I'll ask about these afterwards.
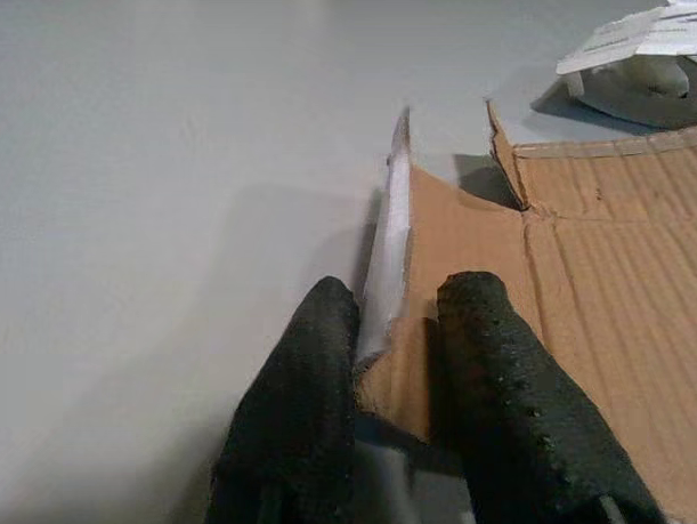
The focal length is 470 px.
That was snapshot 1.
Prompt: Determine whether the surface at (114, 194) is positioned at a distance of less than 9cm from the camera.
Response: nope

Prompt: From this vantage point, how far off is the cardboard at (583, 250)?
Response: about 15.3cm

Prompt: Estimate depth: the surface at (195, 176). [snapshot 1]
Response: about 17.5cm

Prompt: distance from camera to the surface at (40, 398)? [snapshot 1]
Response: about 9.9cm

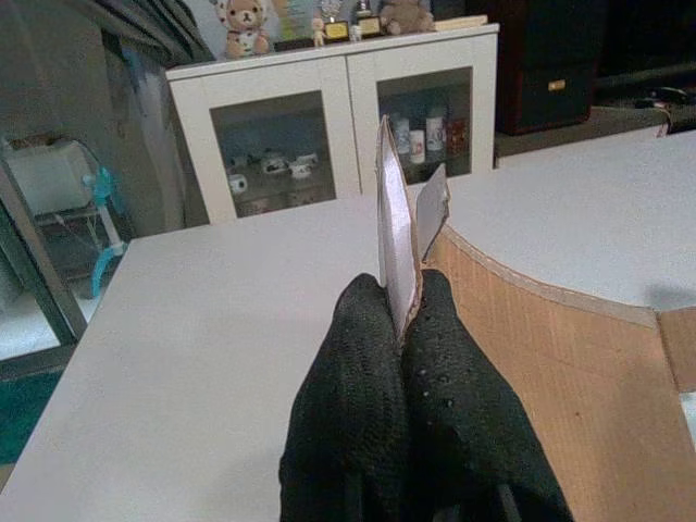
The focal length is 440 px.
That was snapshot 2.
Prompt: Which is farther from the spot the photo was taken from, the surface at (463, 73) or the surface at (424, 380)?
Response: the surface at (463, 73)

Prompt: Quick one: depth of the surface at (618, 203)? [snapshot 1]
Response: about 17.3cm

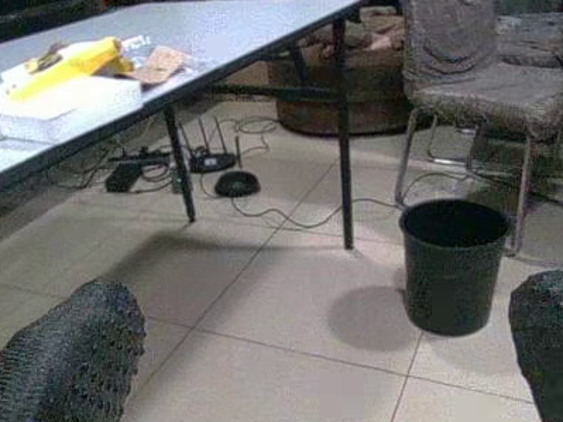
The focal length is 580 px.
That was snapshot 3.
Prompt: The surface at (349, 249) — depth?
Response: about 167.1cm

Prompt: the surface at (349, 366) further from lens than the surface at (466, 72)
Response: nope

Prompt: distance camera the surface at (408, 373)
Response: about 121.0cm

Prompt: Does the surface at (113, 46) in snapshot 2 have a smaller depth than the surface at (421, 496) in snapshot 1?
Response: nope

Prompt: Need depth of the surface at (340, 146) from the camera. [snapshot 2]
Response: about 102.3cm

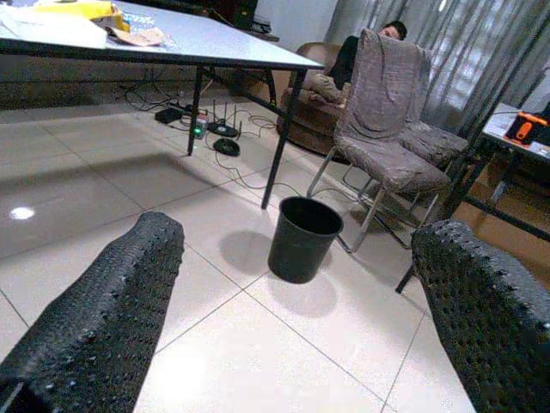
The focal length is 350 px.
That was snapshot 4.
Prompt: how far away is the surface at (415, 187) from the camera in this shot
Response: about 139.1cm

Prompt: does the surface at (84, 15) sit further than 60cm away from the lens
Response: yep

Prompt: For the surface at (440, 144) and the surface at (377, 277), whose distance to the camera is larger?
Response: the surface at (440, 144)

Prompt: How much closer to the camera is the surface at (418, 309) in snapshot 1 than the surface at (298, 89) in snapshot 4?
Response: 125.1cm

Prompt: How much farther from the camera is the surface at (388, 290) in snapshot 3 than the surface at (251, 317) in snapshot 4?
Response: 37.7cm

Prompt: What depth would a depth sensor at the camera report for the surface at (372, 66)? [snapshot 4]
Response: about 156.3cm

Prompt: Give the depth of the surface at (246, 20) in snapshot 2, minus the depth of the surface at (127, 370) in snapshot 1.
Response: 96.7cm

